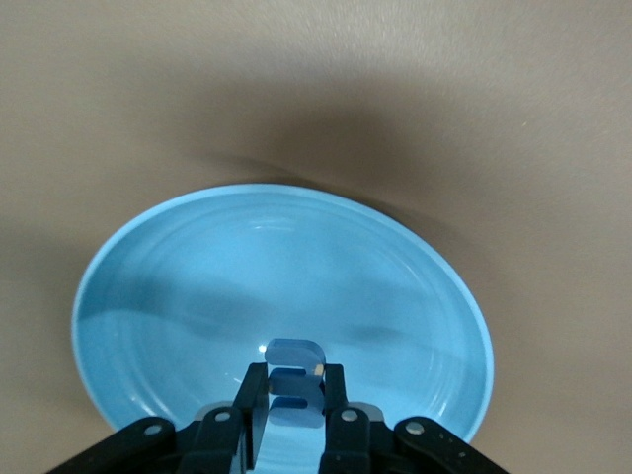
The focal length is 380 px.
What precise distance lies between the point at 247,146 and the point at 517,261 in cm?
13.0

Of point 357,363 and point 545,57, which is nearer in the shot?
point 545,57

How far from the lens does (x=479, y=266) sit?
17.5 cm

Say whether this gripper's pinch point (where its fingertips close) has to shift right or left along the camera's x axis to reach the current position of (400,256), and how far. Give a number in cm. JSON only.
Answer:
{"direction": "right", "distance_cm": 4.3}

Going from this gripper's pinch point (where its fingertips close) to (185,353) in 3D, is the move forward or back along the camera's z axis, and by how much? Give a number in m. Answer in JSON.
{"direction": "forward", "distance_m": 0.030}

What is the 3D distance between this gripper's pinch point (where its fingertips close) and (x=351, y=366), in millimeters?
40

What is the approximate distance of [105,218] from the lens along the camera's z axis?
177 mm

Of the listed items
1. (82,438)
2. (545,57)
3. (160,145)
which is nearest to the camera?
(545,57)

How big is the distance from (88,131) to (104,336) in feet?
0.309

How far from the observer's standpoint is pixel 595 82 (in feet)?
0.463

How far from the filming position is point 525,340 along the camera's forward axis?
7.52 inches

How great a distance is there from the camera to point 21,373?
0.730 ft

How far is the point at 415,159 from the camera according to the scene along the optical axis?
15.7cm

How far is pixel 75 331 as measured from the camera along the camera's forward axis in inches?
6.82

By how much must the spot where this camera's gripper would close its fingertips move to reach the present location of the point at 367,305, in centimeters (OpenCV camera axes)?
(3.3, -3.2, 1.4)

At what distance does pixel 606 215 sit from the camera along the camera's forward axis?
16.2cm

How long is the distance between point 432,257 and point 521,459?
0.556 feet

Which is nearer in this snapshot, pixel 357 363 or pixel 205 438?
pixel 205 438

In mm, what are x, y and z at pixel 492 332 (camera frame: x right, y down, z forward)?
(87, 46, 191)

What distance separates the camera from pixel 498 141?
15.2cm

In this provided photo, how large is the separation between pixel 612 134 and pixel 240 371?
19.7 centimetres

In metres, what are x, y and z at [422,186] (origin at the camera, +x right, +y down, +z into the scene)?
(0.043, -0.023, 0.161)

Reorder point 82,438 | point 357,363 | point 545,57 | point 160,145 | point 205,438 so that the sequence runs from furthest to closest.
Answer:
1. point 82,438
2. point 357,363
3. point 160,145
4. point 545,57
5. point 205,438

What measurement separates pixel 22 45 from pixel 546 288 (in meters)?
0.244

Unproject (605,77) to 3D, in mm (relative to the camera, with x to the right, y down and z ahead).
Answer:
(106, -61, 140)

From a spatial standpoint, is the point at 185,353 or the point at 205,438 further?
the point at 185,353
